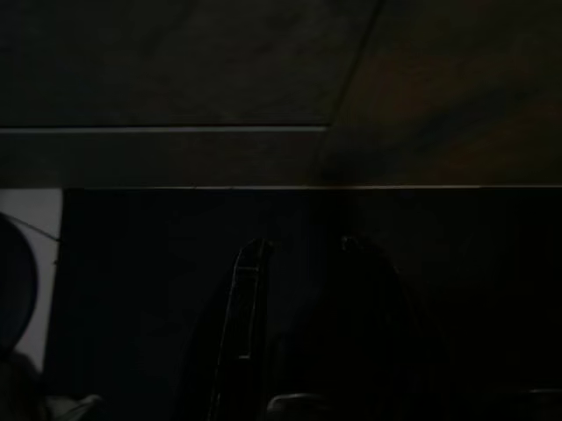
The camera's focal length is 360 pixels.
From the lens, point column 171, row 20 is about 22 cm away.
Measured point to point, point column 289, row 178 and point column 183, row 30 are 37 cm apart.
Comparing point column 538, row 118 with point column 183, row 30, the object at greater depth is point column 538, row 118.
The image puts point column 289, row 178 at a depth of 58 cm.
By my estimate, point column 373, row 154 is 48 cm from the camera.
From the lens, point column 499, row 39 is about 25 cm away.
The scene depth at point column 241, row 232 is 66 cm.
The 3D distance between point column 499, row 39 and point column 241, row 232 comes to 50 cm.
